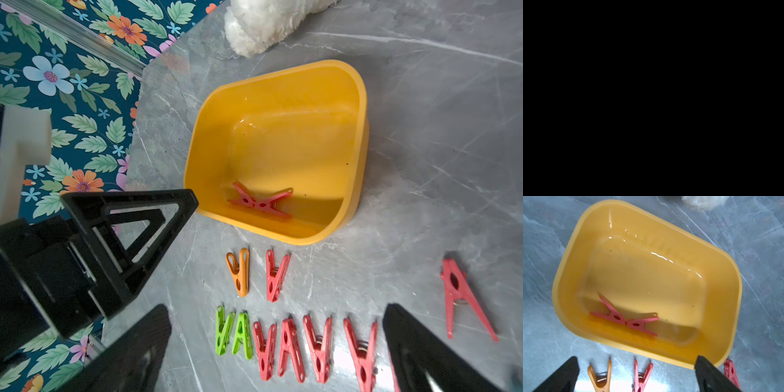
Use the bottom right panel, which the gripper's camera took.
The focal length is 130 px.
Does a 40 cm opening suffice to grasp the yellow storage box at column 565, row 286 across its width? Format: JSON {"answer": true}
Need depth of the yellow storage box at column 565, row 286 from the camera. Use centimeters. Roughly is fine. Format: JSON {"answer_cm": 16}
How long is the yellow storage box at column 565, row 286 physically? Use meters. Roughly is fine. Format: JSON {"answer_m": 0.25}
